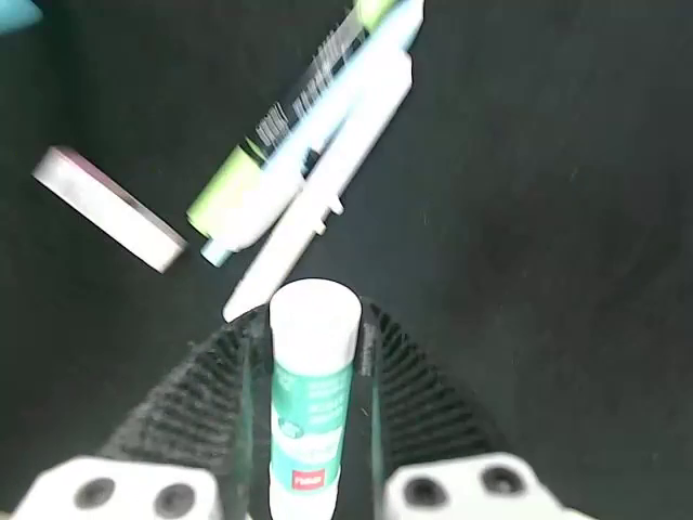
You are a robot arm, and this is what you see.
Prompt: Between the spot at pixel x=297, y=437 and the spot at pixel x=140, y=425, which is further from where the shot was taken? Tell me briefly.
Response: Farther: the spot at pixel x=297, y=437

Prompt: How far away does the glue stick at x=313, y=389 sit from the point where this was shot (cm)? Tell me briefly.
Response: Estimated at 12.4cm.

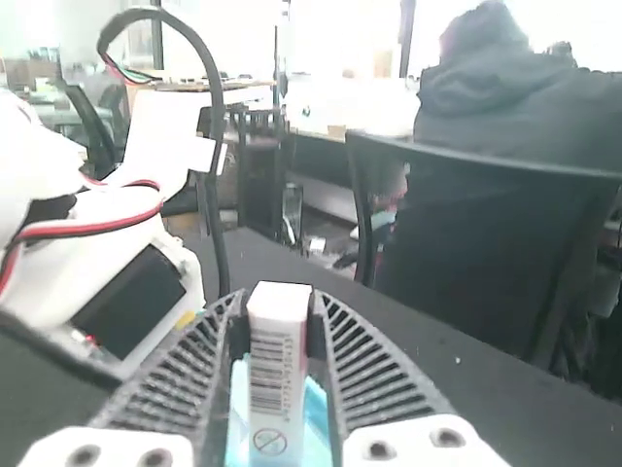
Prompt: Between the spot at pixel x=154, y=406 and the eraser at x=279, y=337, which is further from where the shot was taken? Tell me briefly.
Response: Farther: the eraser at x=279, y=337

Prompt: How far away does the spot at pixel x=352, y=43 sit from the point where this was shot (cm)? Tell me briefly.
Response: Estimated at 266.8cm.

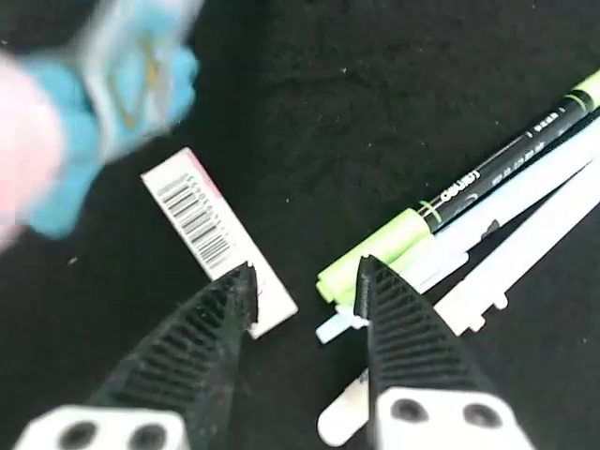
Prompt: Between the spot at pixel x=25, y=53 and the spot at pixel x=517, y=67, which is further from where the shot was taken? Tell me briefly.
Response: Farther: the spot at pixel x=517, y=67

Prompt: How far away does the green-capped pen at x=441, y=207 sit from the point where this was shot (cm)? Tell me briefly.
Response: Estimated at 14.0cm.

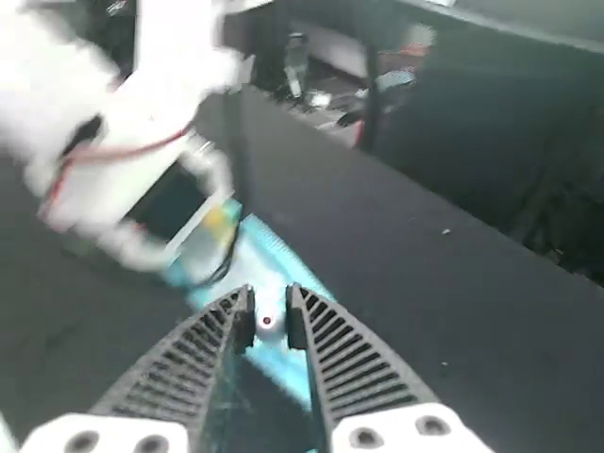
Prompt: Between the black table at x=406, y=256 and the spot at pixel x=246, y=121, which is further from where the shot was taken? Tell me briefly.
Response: Farther: the spot at pixel x=246, y=121

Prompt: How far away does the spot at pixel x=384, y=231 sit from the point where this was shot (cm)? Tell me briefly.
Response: Estimated at 44.7cm.

